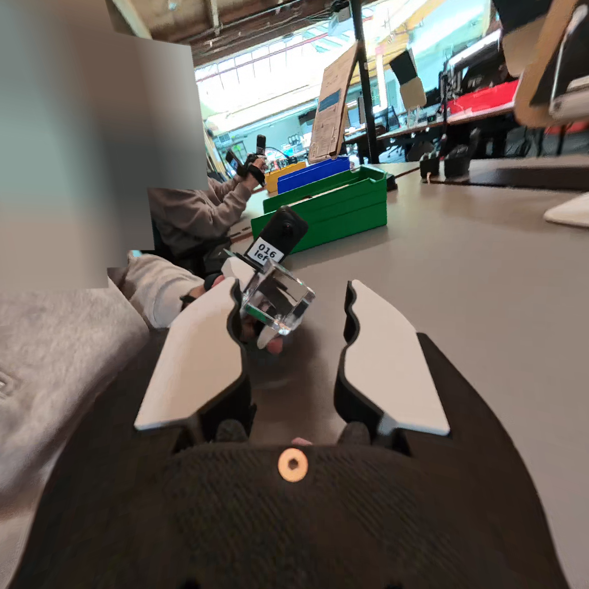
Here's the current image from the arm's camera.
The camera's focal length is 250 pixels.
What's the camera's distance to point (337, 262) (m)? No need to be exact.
0.45 m

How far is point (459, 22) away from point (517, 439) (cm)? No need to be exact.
782 cm

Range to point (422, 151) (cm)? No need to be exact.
244 cm

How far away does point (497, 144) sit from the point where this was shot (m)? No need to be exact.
1.94 m

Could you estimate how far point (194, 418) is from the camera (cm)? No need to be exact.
6 cm

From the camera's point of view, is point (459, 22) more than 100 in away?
yes

